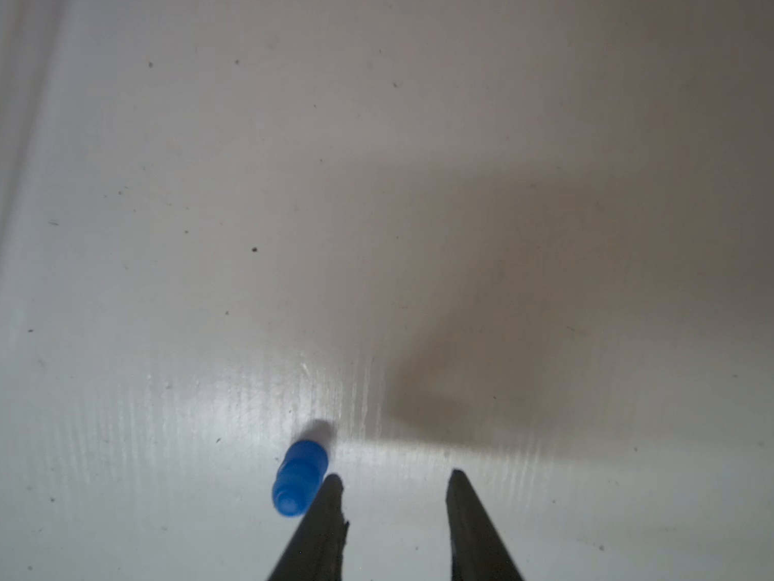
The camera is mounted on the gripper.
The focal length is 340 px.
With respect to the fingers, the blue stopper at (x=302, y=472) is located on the left.
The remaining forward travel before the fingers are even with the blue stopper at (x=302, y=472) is 12 millimetres.
